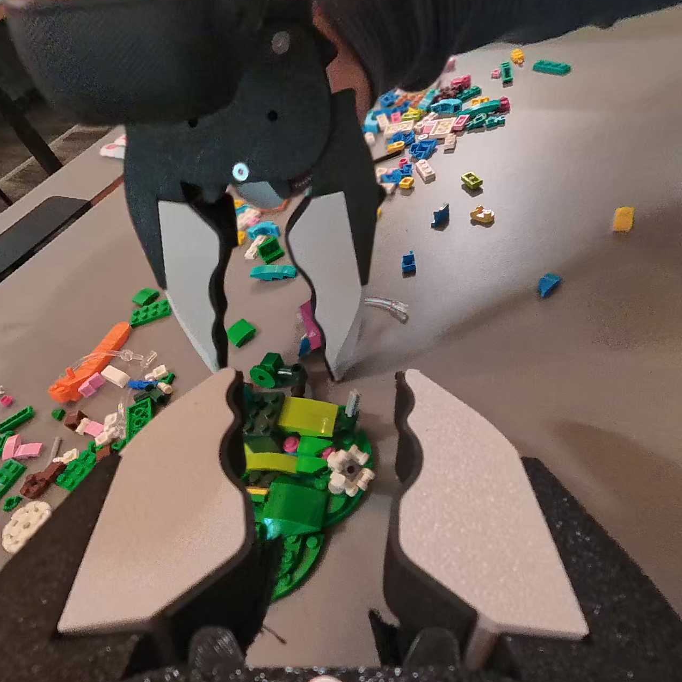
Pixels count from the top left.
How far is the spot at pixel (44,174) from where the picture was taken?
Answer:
311.5 centimeters
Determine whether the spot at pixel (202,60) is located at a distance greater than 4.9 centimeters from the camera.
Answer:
yes
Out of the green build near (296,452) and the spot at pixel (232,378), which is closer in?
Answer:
the spot at pixel (232,378)
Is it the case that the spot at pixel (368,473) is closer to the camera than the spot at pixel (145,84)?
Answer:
no
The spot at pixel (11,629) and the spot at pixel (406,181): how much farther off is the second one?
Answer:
29.2 centimeters
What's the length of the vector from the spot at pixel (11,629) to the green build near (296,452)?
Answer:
14.3 centimeters
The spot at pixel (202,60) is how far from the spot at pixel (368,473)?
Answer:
13.7 centimeters
